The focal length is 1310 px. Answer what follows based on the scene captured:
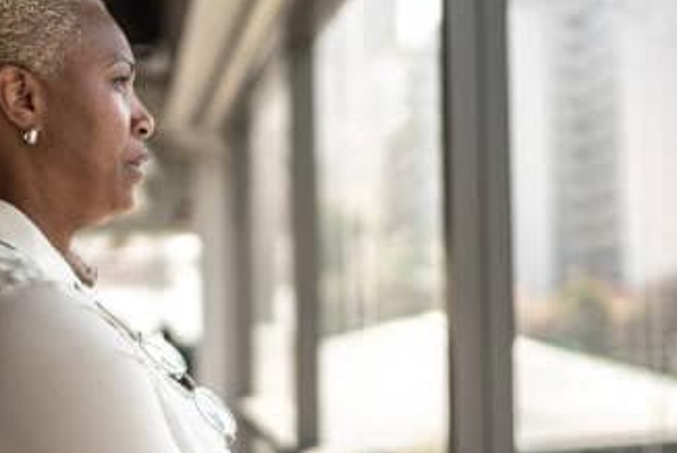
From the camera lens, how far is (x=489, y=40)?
295 centimetres

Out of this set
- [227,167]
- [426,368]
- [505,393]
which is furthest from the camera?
[227,167]

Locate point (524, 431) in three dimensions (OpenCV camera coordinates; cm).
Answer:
(42, 47, 299)

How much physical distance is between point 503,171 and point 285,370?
158 inches

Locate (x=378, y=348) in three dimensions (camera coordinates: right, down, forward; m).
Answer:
(0.14, 0.42, 4.58)

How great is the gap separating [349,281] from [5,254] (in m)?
4.07

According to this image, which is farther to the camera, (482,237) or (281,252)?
(281,252)

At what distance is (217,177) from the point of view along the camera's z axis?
9.90 metres

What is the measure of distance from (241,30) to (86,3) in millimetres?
4672

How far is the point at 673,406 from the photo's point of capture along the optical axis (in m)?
2.26

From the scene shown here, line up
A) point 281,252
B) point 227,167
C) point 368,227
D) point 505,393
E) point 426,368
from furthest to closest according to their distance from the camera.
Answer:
point 227,167, point 281,252, point 368,227, point 426,368, point 505,393

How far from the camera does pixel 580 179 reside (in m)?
2.84

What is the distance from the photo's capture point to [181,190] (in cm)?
1803

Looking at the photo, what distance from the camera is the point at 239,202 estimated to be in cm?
921

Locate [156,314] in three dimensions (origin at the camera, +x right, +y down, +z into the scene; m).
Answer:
(-2.96, 1.44, 21.25)

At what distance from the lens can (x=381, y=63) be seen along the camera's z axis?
14.6 feet

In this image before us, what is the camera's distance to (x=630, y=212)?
2597 mm

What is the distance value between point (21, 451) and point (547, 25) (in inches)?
86.1

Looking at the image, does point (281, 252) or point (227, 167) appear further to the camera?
point (227, 167)

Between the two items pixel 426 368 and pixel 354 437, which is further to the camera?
pixel 354 437

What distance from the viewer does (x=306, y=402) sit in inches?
228

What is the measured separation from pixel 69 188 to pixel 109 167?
0.04 metres

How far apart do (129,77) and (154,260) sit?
20.6 metres
